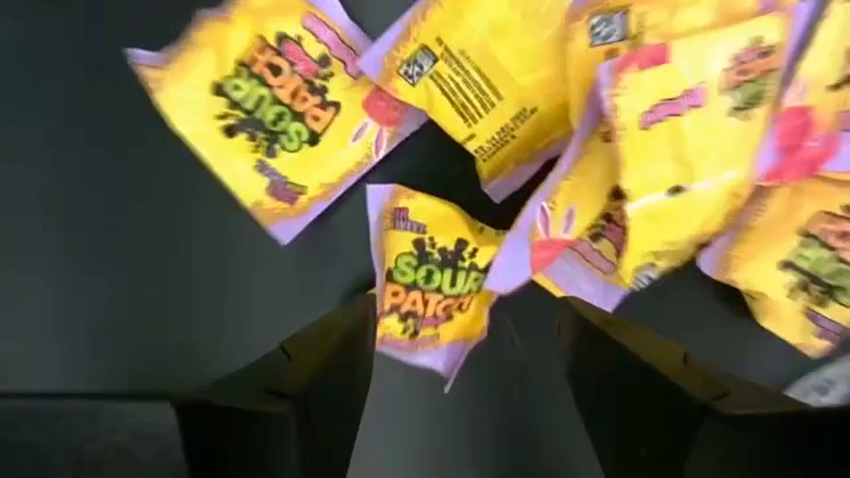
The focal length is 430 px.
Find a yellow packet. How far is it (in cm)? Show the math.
Pixel: (432, 282)
Endpoints: (376, 281), (494, 296)
Size in pixels = √((494 − 376)² + (296 − 281)²) = 119 px
Physical size ≈ 4.4 cm
Distance = focal length × physical size / size in pixels = 430 × 4.4 / 119 = 15.9 cm
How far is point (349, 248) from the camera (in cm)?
17.9
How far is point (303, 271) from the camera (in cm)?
18.2
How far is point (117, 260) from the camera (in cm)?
18.2
